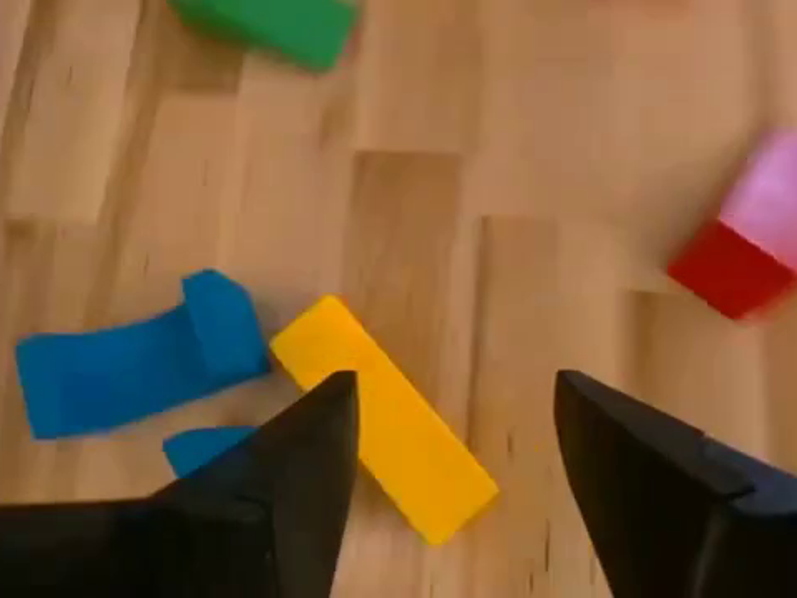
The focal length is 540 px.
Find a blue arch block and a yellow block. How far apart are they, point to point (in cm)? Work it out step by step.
Blue arch block: at (108, 376), depth ~ 16.1 cm
Yellow block: at (422, 464), depth ~ 15.0 cm
Offset in the image plane ~ 9.6 cm
Depth offset = 16.1 - 15.0 = 1.1 cm
Total distance = sqrt(offset in the image plane**2 + depth offset**2) = sqrt(9.6**2 + 1.1**2) = 9.7 cm
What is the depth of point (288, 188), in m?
0.19
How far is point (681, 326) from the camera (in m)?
0.17
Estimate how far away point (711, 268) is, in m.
0.16
